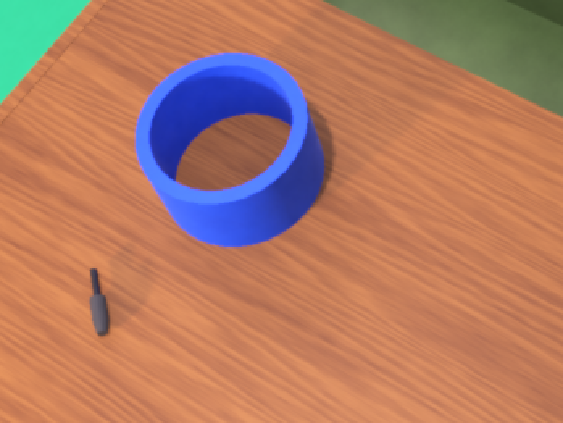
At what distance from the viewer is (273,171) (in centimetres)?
65.2

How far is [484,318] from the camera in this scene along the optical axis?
2.103ft

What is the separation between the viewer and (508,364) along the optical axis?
2.056 feet

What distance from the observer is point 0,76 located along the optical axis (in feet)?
7.10

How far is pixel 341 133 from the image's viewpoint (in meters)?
0.71

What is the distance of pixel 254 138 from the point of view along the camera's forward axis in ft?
2.37
